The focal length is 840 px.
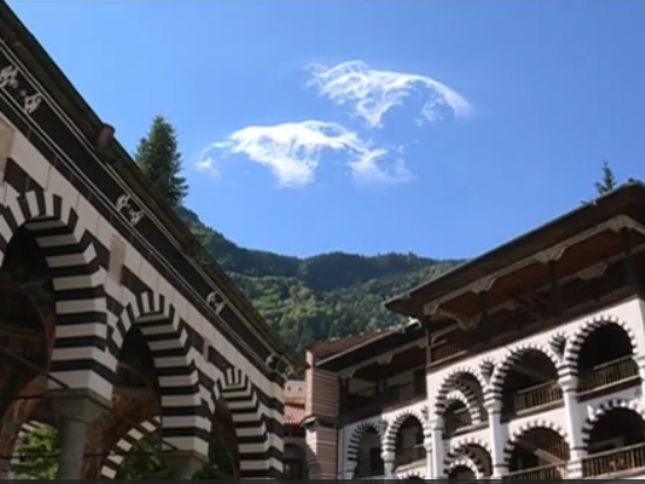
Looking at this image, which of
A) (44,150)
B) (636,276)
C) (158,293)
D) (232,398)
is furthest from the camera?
(636,276)

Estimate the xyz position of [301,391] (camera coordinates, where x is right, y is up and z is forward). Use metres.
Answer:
(-1.04, -7.38, 41.49)

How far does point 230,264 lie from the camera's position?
75.8 metres

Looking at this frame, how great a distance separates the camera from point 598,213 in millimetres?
20866

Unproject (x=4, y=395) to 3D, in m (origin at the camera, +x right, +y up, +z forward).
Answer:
(-5.23, -2.52, 13.81)

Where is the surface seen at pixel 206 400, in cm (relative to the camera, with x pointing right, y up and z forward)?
(-179, -243, 1295)

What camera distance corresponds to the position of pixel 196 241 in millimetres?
12946

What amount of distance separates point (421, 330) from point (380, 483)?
17.2 ft

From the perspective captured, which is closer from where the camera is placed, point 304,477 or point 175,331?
point 175,331

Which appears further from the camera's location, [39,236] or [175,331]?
[175,331]

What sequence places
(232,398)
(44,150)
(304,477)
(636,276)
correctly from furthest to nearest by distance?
(304,477), (636,276), (232,398), (44,150)

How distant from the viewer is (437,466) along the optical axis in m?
24.7

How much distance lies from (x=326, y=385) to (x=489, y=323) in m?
8.69

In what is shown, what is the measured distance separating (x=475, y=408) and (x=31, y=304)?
1556 cm

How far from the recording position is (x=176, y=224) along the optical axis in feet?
39.9

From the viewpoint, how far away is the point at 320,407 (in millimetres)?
30594

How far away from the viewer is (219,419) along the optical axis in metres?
18.6

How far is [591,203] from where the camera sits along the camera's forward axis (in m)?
20.6

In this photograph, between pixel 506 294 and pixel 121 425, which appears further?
pixel 506 294

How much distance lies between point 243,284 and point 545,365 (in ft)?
150

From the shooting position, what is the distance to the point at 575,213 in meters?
21.0

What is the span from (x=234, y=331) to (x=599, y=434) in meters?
12.6

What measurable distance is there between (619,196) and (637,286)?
219 cm
